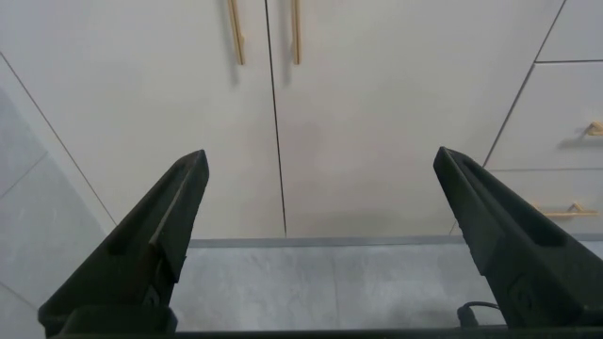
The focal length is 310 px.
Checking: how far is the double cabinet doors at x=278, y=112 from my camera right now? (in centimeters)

It's 48.6 cm away.

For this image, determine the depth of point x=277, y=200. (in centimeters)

That's 61.9 cm.

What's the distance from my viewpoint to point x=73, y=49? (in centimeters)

41.9 cm.

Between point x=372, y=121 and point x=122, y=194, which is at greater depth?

Point x=122, y=194.

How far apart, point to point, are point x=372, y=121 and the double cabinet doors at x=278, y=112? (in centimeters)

Around 15.4 cm, point to point.

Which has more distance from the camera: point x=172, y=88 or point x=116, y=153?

Point x=116, y=153 is the more distant one.

